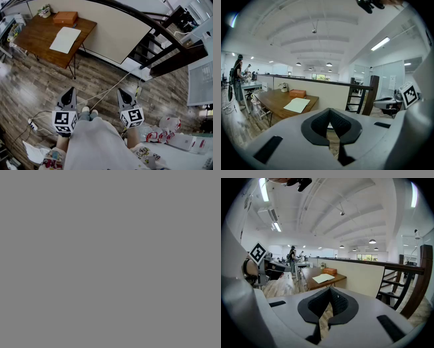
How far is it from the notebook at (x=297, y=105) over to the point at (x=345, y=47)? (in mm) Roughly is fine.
4200 mm
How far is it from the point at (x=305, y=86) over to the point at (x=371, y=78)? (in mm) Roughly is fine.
1395 mm
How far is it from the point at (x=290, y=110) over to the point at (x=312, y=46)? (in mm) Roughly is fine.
4420 mm
